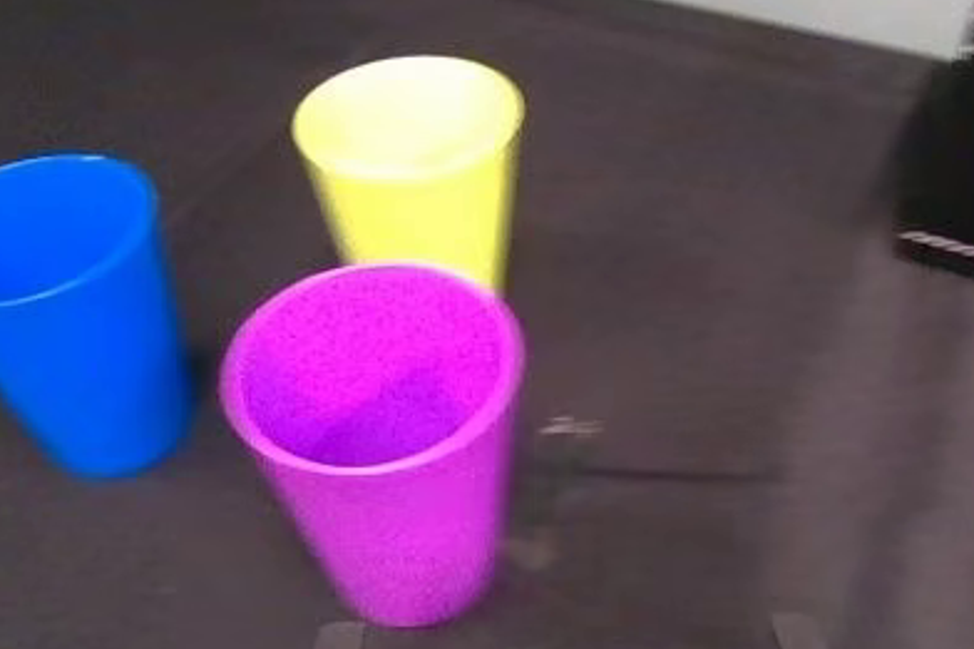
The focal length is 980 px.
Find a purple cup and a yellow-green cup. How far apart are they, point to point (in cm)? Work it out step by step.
Purple cup: at (371, 381), depth ≈ 25.8 cm
Yellow-green cup: at (403, 138), depth ≈ 31.8 cm
Offset across the image ≈ 7.6 cm
Depth offset = 31.8 − 25.8 = 6.0 cm
Distance = √(offset across the image² + depth offset²) = √(7.6² + 6.0²) = 9.7 cm
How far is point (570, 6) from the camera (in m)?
0.50
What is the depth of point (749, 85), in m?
0.44
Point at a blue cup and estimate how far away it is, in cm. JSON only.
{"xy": [33, 262], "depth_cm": 29.0}
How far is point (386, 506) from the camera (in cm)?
20.3
